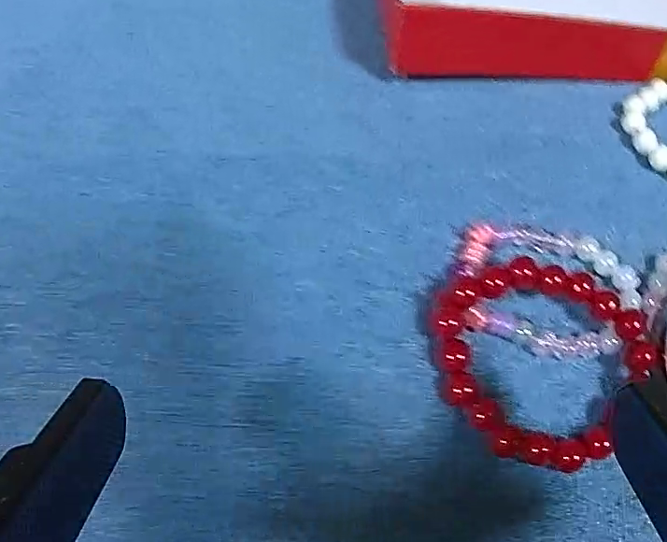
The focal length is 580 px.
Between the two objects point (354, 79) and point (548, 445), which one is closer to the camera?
point (548, 445)

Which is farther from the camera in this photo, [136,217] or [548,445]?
[136,217]

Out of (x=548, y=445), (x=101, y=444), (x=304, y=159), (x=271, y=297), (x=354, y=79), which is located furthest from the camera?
(x=354, y=79)

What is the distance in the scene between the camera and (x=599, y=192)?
0.180 metres

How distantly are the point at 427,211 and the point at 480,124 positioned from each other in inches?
1.78

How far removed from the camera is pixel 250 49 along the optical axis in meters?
0.221

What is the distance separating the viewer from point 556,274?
155mm

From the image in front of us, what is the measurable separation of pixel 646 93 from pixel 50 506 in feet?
0.765

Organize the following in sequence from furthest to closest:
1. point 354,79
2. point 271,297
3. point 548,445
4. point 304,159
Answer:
point 354,79 > point 304,159 > point 271,297 > point 548,445

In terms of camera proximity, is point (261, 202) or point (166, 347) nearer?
point (166, 347)

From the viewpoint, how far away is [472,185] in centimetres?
18.2

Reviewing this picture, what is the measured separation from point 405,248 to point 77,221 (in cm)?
10.8

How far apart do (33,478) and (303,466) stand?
7.7cm

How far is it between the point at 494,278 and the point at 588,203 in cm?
5.2

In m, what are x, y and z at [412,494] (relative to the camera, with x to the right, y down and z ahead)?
(0.019, 0.058, 0.138)

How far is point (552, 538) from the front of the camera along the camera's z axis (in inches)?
5.20

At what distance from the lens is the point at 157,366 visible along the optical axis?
153 mm

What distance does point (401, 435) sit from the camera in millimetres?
145

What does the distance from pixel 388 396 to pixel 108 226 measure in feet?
0.336

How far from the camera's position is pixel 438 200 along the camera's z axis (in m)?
0.179

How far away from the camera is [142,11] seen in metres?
0.238

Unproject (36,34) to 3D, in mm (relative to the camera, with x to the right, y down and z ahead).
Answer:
(-146, -111, 234)

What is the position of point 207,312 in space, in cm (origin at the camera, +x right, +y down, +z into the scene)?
(-3.6, 1.2, 16.1)
